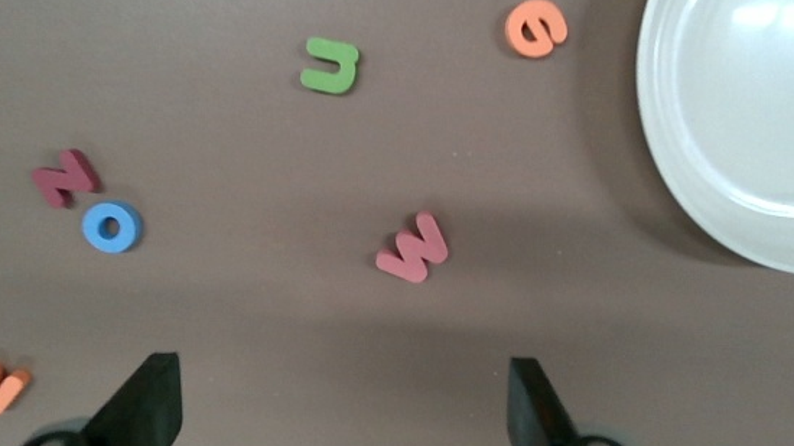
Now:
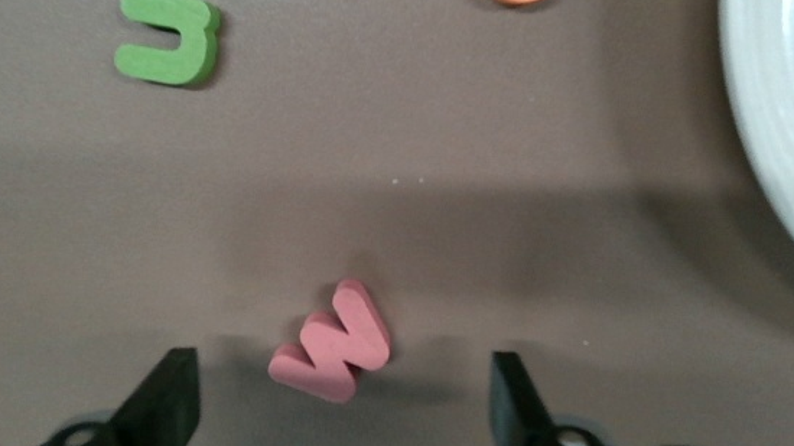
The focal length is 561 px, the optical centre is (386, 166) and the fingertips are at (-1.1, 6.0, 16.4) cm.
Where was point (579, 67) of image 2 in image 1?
[563, 92]
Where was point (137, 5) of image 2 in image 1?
[316, 47]
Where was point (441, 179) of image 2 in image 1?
[481, 154]
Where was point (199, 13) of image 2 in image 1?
[352, 54]
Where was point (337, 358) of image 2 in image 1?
[417, 255]
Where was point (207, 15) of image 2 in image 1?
[356, 55]
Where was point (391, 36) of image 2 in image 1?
[457, 70]
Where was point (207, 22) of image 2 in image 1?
[356, 59]
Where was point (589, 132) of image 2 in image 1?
[567, 129]
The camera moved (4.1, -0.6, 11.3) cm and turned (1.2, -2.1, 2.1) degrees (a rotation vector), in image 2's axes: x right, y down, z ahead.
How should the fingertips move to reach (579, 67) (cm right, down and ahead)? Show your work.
Same point in image 1: (563, 92)
Lens distortion: small
Corrected for the turn = (563, 92) rotated by (-1.2, 2.1, -2.1) degrees = (583, 96)
Disparity in y = 96 - 67 = 29 px
Pixels from centre = 96 - 166 = -70 px
Depth = (focal length * move down - pixels from centre * move ahead) / disparity = (561 * (-0.6) - (-70) * 11.3) / 29 = (-336.6 - (-791)) / 29 = 454.4 / 29 = 15.7 cm
Right of the camera = (x - centre x) * depth / focal length = (579 - 386) * 15.7 / 561 = 5.4 cm
Down from the camera = (y - centre y) * depth / focal length = (67 - 166) * 15.7 / 561 = -2.8 cm
From the fingertips = (right, down, depth) - fingertips = (5.4, -2.8, 15.7) - (-1.1, 6.0, 16.4) = (6.5, -8.8, -0.7) cm
Between the fingers? no
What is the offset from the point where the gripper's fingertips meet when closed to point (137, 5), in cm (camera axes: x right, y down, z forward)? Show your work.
Same point in image 1: (316, 47)
Lens distortion: small
Corrected for the turn = (316, 47) rotated by (-1.2, 2.1, -2.1) degrees = (333, 62)
Disparity in x = 333 - 137 = 196 px
Pixels from centre = 333 - 386 = -53 px
Depth = (focal length * move right - pixels from centre * move ahead) / disparity = (561 * 4.1 - (-53) * 11.3) / 196 = (2300.1 - (-598.9)) / 196 = 2899 / 196 = 14.8 cm
Right of the camera = (x - centre x) * depth / focal length = (137 - 386) * 14.8 / 561 = -6.6 cm
Down from the camera = (y - centre y) * depth / focal length = (5 - 166) * 14.8 / 561 = -4.2 cm
From the fingertips = (right, down, depth) - fingertips = (-6.6, -4.2, 14.8) - (-1.1, 6.0, 16.4) = (-5.5, -10.2, -1.6) cm
Between the fingers? no
